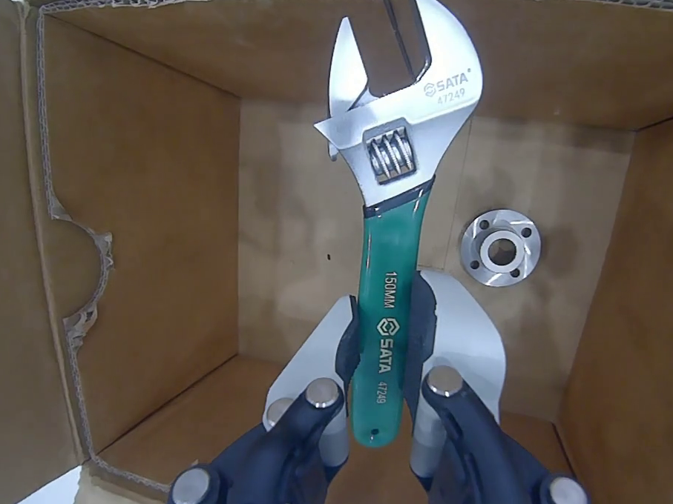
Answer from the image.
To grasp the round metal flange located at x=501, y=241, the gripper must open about 59 millimetres.
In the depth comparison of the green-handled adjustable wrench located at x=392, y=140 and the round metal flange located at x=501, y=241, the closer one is the green-handled adjustable wrench.
